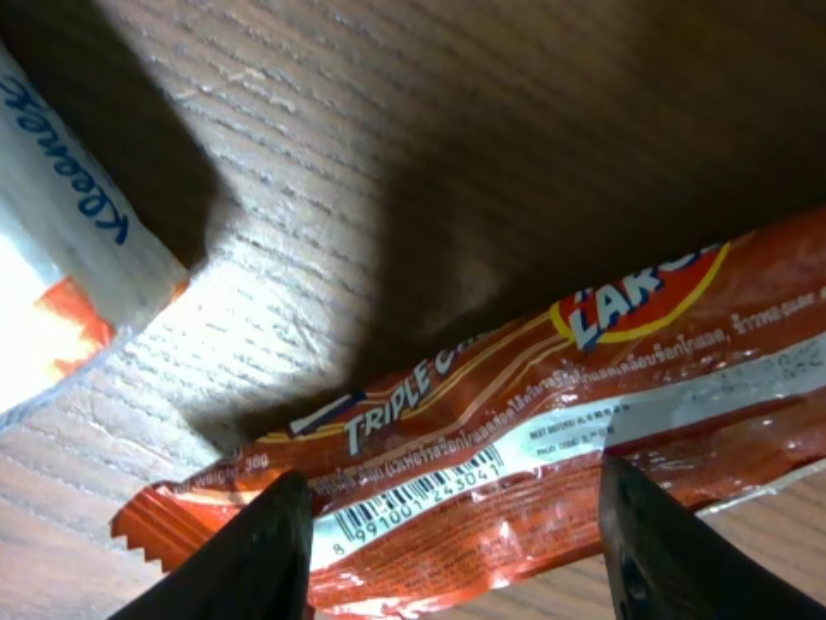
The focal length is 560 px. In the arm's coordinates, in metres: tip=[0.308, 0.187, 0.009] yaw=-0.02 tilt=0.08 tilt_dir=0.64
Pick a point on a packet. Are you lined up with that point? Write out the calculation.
Packet: at (35, 272)
Spot straight below the gripper: (438, 502)
Gap right in the picture ≈ -0.051 m
Gap up in the picture ≈ 0.046 m
Picture right, in the arm's axes = (cos(yaw), sin(yaw)) = (cos(-0.02), sin(-0.02)) = (1.000, -0.020)
Picture up, in the arm's axes = (-sin(yaw), cos(yaw)) = (0.020, 1.000)
Move = gap right × picture right + gap up × picture up = -0.051 × (1.000, -0.020) + 0.046 × (0.020, 1.000) = (-0.050, 0.047) m
Target = tip + move = (0.308, 0.187) + (-0.050, 0.047) = (0.258, 0.234) m
Length of the move = √((-0.050)² + 0.047²) = 0.069 m
Lined up (within 0.02 m)? 0.069 ≥ 0.02, so no
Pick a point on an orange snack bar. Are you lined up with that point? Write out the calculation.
Orange snack bar: at (768, 350)
Spot straight below the gripper: (438, 502)
Gap right in the picture ≈ 0.052 m
Gap up in the picture ≈ 0.029 m
Picture right, in the arm's axes = (cos(yaw), sin(yaw)) = (cos(-0.02), sin(-0.02)) = (1.000, -0.020)
Picture up, in the arm's axes = (-sin(yaw), cos(yaw)) = (0.020, 1.000)
Move = gap right × picture right + gap up × picture up = 0.052 × (1.000, -0.020) + 0.029 × (0.020, 1.000) = (0.053, 0.028) m
Target = tip + move = (0.308, 0.187) + (0.053, 0.028) = (0.361, 0.215) m
Length of the move = √(0.053² + 0.028²) = 0.060 m
Lined up (within 0.02 m)? 0.060 ≥ 0.02, so no
